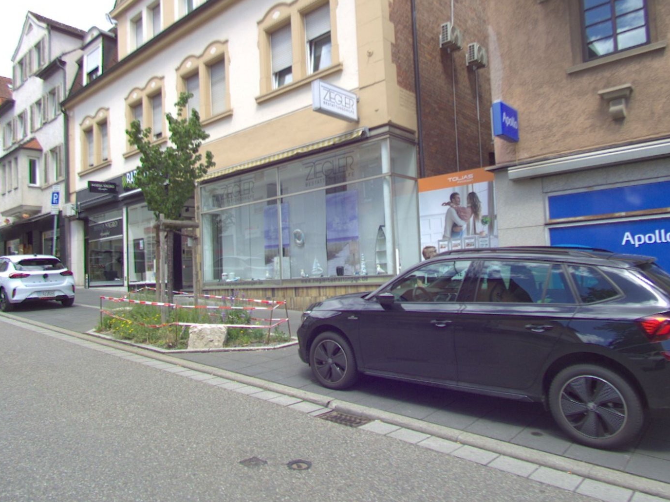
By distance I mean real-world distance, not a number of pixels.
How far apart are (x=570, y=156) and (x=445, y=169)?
4.59m

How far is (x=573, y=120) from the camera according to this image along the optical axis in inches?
312

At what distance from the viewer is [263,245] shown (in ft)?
45.4

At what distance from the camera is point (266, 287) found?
41.9 ft

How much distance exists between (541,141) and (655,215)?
2038 mm

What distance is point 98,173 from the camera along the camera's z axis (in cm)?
1928

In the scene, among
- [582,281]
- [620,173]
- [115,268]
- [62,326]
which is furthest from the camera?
[115,268]

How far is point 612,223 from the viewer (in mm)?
7561

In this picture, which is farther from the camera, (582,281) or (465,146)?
(465,146)

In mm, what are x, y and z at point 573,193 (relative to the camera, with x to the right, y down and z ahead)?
(3849, -898, 7915)

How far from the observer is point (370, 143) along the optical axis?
1090 cm

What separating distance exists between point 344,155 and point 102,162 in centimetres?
1272

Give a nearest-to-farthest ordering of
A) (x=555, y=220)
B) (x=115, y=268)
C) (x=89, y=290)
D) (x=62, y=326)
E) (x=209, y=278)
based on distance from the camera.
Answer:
(x=555, y=220), (x=62, y=326), (x=209, y=278), (x=89, y=290), (x=115, y=268)

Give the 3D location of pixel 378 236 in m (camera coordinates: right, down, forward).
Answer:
(0.99, -0.34, 11.20)

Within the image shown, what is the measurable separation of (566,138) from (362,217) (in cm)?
482

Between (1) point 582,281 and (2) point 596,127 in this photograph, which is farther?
(2) point 596,127

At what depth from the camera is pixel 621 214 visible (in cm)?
746

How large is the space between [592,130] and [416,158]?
4.00 m

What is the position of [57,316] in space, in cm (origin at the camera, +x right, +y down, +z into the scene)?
(-674, 154, 1167)

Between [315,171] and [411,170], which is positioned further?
[315,171]

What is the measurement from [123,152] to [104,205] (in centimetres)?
232

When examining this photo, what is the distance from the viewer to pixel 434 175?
1081 cm

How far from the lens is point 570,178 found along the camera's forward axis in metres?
7.97
